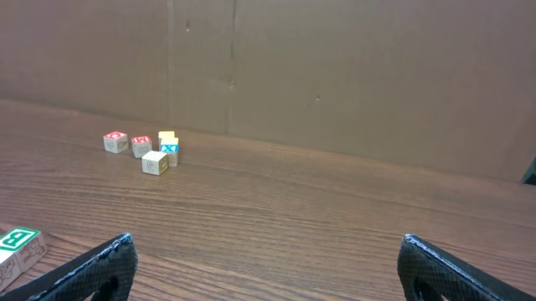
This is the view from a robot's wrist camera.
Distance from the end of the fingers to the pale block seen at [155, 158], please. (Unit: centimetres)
approximately 40.1 cm
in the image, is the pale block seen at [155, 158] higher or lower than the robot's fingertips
higher
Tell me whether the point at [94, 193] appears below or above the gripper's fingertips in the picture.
above
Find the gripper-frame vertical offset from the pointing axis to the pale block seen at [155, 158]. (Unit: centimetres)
13.0 cm down
